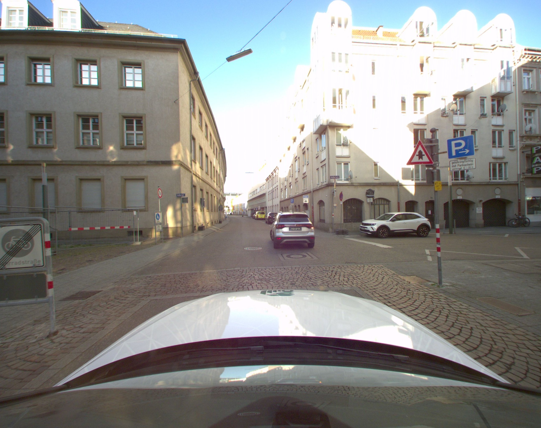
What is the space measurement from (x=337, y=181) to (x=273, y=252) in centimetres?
986

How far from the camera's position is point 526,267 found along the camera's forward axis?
5468 mm

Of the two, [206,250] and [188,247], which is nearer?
[206,250]

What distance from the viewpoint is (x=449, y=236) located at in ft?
41.1

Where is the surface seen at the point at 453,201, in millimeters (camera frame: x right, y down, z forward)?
(12134, -769, 13735)

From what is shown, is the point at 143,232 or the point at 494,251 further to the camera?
the point at 143,232

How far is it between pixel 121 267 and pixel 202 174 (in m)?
15.8

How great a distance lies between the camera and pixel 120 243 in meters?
11.8

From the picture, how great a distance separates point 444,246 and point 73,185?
21.5 meters

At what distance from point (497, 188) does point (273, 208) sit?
109 ft

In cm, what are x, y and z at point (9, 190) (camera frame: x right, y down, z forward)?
(-1714, -139, 1309)

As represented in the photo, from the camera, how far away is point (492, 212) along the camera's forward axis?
17.1m

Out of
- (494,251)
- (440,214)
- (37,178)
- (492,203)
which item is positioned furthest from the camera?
(492,203)

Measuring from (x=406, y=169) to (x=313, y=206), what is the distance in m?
7.85

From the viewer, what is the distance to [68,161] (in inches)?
527

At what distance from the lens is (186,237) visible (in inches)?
552

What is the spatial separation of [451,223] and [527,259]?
8.53 metres

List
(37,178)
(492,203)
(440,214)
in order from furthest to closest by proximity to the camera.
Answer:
(492,203), (440,214), (37,178)

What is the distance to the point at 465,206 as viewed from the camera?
1693 centimetres

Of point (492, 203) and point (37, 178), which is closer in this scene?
point (37, 178)

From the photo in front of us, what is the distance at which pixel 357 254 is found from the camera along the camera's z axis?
726cm

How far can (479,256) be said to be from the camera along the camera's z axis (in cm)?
671

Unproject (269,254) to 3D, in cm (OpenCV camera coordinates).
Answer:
(-17, 152, 750)
